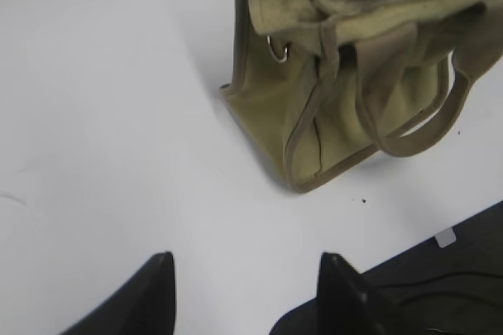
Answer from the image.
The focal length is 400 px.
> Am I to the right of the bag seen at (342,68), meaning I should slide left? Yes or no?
No
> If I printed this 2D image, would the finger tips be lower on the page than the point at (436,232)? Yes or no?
Yes
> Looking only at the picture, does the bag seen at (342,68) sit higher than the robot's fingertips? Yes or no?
Yes
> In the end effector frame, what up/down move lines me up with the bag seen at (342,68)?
4.6 cm up
